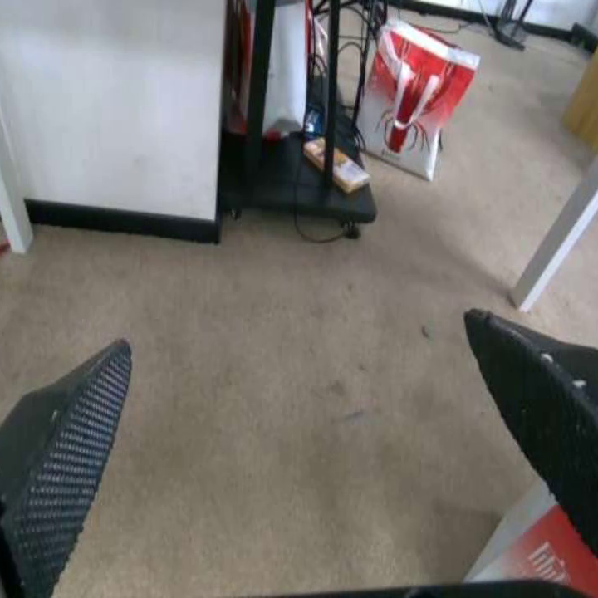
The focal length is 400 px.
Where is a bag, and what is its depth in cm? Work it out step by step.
Location: (420, 75)
Edges: (367, 81), (450, 114)
Size in pixels = √((450 - 367)² + (114 - 81)²) = 89 px
Physical size ≈ 25.9 cm
Depth = focal length · physical size / size in pixels = 400 · 25.9 / 89 = 116.4 cm
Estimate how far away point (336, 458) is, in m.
0.70
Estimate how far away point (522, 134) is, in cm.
166.3
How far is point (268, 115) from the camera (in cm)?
102.6
